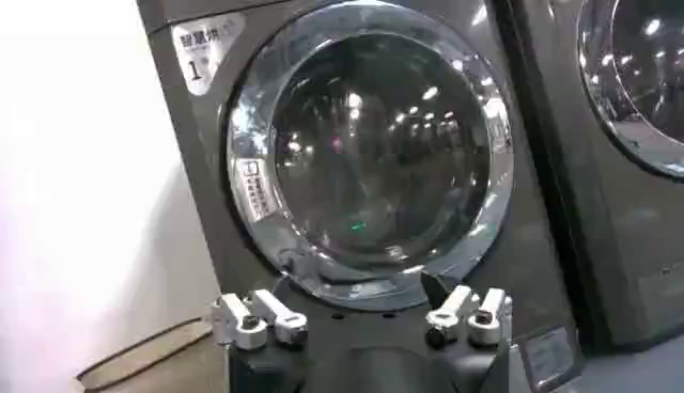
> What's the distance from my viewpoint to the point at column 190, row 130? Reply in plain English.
Its depth is about 0.605 m.
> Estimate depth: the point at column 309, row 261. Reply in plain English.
The depth is 0.618 m.
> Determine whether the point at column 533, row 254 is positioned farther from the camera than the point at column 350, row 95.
Yep.
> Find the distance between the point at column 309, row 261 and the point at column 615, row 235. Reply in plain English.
It comes to 0.684 m.
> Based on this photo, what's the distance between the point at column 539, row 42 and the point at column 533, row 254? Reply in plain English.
It's about 0.467 m.
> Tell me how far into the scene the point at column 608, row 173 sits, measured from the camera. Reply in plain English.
Approximately 0.776 m.
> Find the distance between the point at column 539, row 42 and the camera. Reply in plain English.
Its depth is about 0.769 m.
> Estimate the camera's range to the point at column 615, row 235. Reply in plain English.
About 0.778 m from the camera.
